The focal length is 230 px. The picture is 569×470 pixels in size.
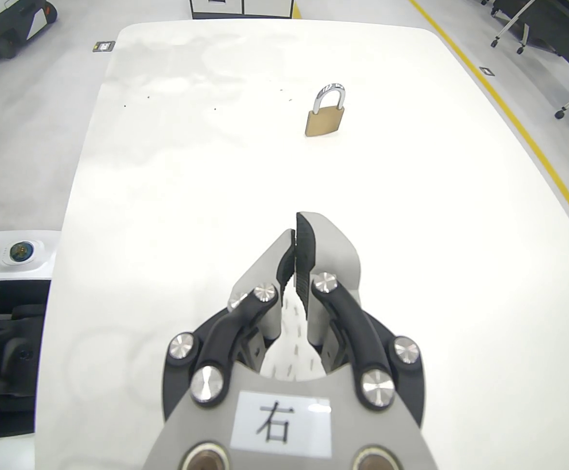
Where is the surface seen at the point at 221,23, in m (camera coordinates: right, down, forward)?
(-0.113, -0.384, 0.385)

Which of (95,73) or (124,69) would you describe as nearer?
(124,69)

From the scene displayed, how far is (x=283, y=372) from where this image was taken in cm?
17.7

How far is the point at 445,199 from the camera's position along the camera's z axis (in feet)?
0.850

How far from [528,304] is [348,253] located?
25.2cm

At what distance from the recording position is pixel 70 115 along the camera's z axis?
1.193 meters

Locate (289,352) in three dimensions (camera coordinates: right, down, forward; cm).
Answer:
(0.5, 9.1, 18.3)

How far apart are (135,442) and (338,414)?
187mm

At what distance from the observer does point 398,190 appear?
258 millimetres

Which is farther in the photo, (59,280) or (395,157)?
(395,157)

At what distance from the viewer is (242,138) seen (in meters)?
0.274

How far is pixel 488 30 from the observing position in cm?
216.9

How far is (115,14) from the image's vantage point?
1.640m

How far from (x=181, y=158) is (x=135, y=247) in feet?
0.365

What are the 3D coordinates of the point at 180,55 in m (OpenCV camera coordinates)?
(-0.163, -0.283, 0.339)

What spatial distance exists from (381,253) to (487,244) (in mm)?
124

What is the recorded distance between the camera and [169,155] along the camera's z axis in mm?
258

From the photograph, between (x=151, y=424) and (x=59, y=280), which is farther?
(x=59, y=280)

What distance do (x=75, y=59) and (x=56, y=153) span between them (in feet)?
2.937

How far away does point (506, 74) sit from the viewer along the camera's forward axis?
5.840 feet

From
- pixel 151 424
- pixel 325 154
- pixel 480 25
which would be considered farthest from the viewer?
pixel 480 25

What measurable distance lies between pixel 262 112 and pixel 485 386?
0.366 meters

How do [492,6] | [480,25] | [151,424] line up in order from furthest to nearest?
[492,6] > [480,25] > [151,424]
